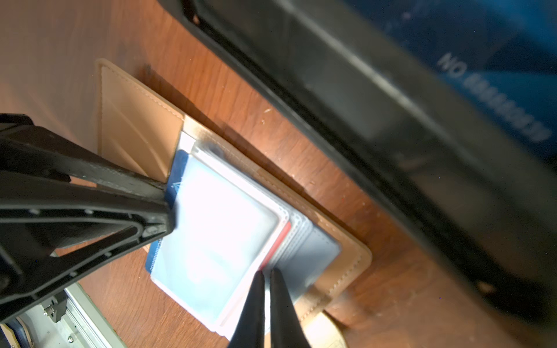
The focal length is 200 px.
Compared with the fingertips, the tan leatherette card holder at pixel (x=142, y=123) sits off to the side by 7 centimetres to the left.
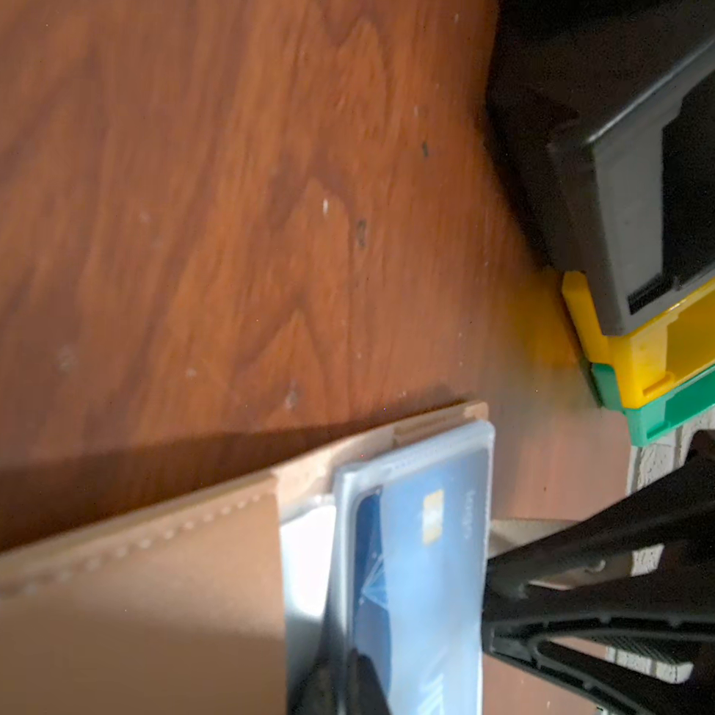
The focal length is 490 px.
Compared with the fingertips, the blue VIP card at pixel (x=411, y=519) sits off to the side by 2 centimetres to the right.
